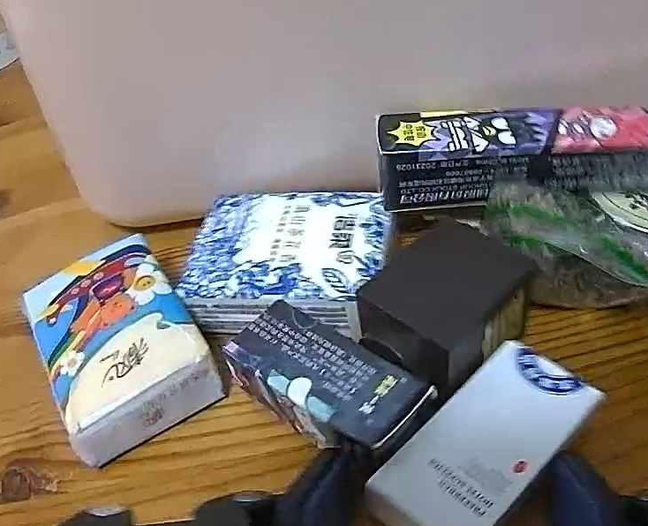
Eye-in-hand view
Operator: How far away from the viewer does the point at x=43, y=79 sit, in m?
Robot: Looks like 0.201 meters.
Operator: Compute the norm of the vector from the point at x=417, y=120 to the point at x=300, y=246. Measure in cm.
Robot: Estimated: 5.4 centimeters.
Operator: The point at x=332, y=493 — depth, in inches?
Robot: Depth: 4.9 inches.
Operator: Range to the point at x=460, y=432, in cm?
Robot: It's about 15.0 centimeters away.
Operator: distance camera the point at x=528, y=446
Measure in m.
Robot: Estimated at 0.143 meters.
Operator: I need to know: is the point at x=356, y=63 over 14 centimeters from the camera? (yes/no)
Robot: Yes
